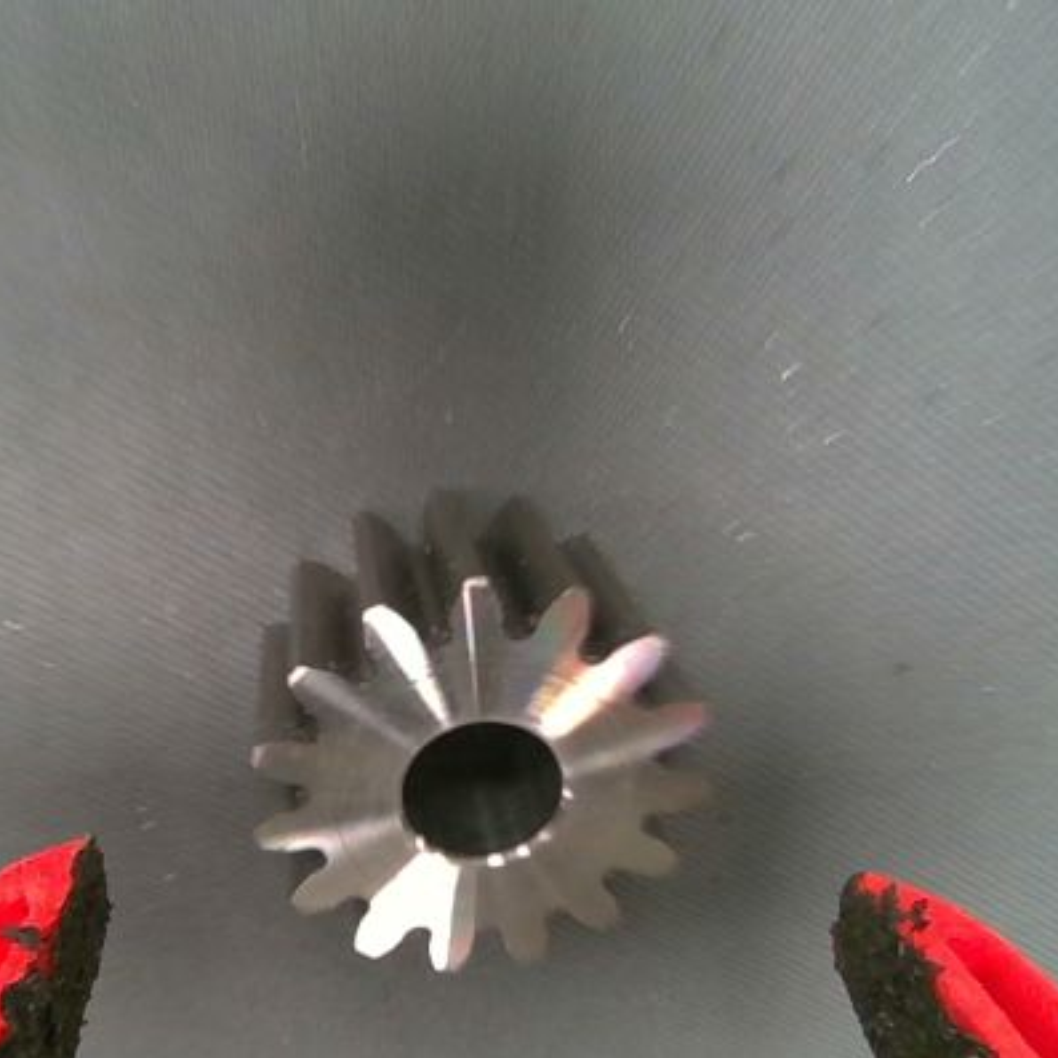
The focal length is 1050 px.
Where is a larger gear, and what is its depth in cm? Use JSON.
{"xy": [457, 739], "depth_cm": 10.4}
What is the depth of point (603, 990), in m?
0.141
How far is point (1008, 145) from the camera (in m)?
0.098
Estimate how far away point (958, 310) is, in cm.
10.4
